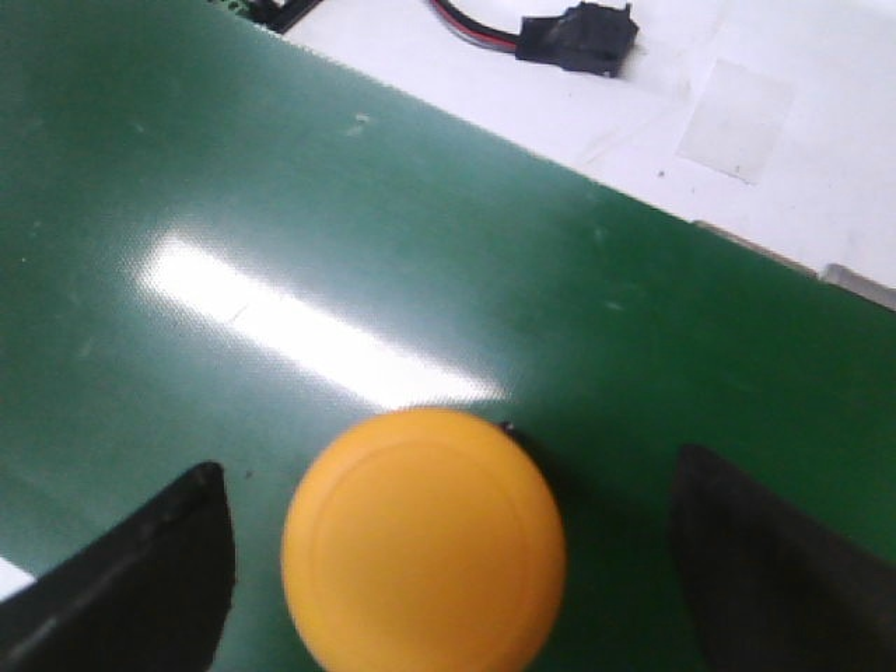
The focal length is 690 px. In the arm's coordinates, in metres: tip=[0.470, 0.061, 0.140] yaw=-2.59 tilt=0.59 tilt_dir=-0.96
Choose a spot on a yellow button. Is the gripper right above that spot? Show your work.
Yellow button: pixel (423, 539)
Where the gripper would land: (461, 509)
Error right in the picture ≈ -0.006 m
Error up in the picture ≈ -0.004 m
Picture right, in the arm's axes = (cos(yaw), sin(yaw)) = (cos(-2.59), sin(-2.59)) = (-0.852, -0.524)
Picture up, in the arm's axes = (-sin(yaw), cos(yaw)) = (0.524, -0.852)
Move = error right × picture right + error up × picture up = -0.006 × (-0.852, -0.524) + (-0.004) × (0.524, -0.852) = (0.003, 0.007) m
Goal = tip + move = (0.470, 0.061) + (0.003, 0.007) = (0.473, 0.068) m
Distance to move = √(0.003² + 0.007²) = 0.008 m
Lined up (within 0.02 m)? 0.008 < 0.02, so yes
